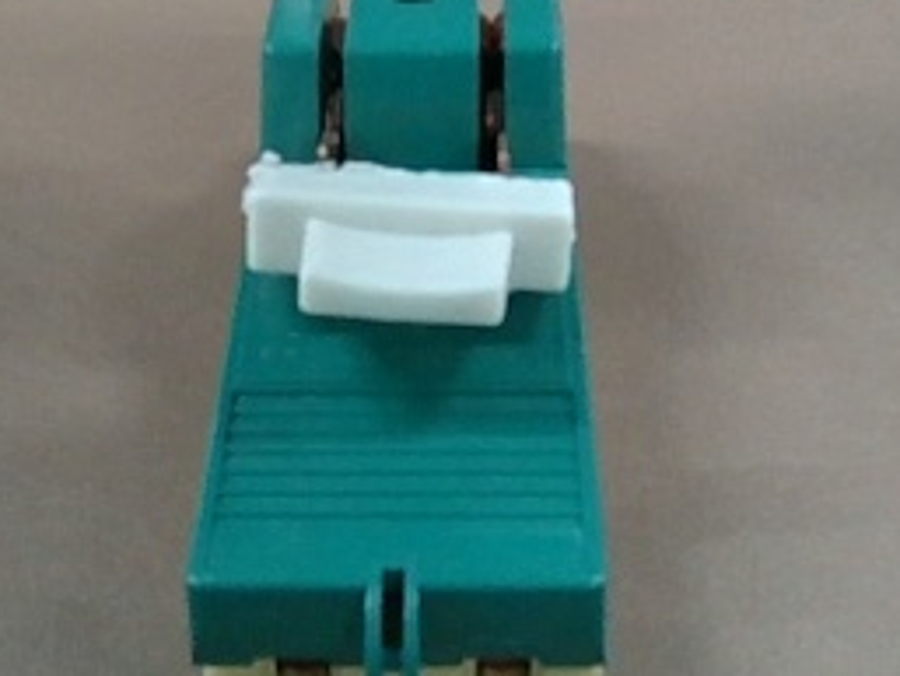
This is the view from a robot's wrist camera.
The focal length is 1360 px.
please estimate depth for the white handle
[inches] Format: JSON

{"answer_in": 6.0}

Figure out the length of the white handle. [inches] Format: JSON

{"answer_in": 1.4}

